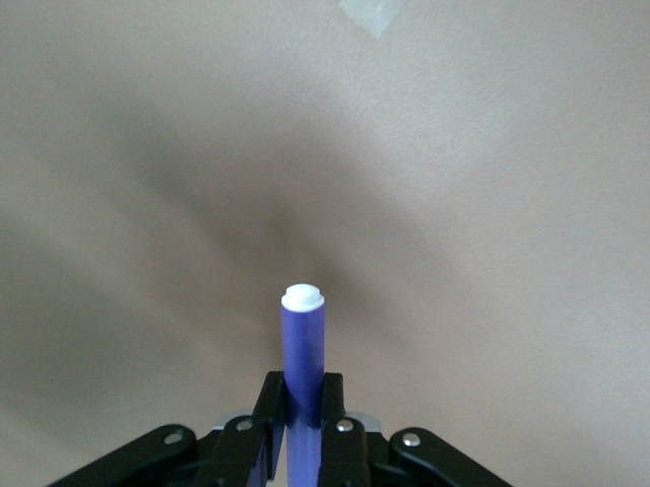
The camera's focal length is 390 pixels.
**Between point (83, 429) and the purple pen @ (302, 355), what's closest to the camera?**
the purple pen @ (302, 355)

**Between point (276, 436) and point (578, 88), what's closest to the camera?**
point (276, 436)

**Between point (571, 398) and point (453, 200), what's closest to the camera?**
point (453, 200)

**Between point (237, 78) and point (587, 296), what's closest to the camera?**
point (237, 78)

